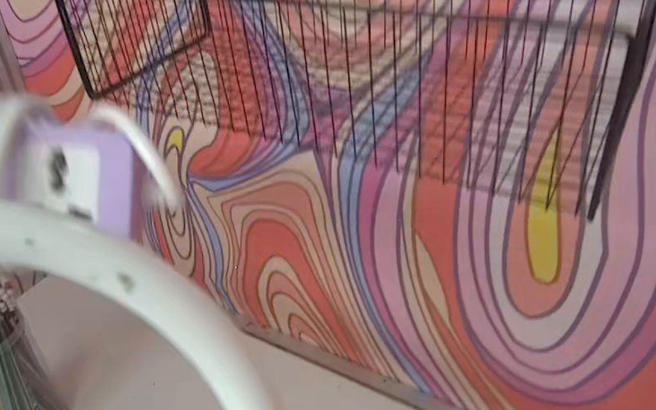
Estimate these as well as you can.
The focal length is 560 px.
Need to know how much deeper the surface at x=89, y=47 is than the surface at x=345, y=103. Report lengths in mm.
Just about 144 mm.
What depth does the camera see the surface at x=276, y=153 at? Report lengths in mm.
Maybe 629 mm.
does the surface at x=247, y=145 sit closer to the lens than the surface at x=610, y=58 does
(yes/no)
No
Camera-to-surface at x=514, y=333 range? Report lengths in mm.
That's 571 mm.
Depth to the surface at x=141, y=54, please. Report lengths in mm.
The camera is 664 mm from the surface at x=141, y=54.
